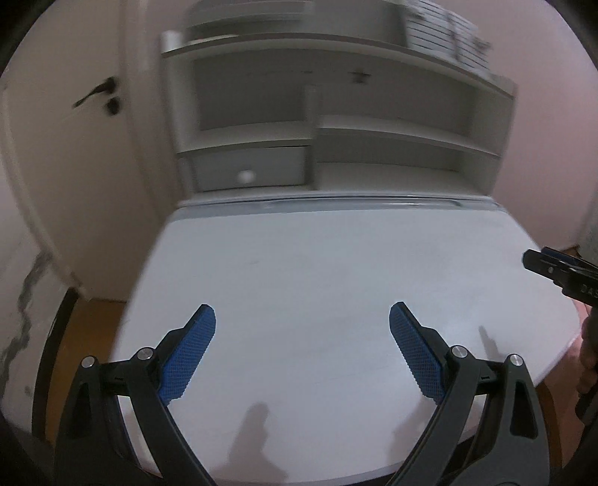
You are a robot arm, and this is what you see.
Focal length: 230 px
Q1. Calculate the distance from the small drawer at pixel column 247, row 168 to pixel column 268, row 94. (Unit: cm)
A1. 18.5

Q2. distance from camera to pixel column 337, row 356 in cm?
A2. 19.8

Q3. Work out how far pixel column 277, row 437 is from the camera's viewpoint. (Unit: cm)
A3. 13.7

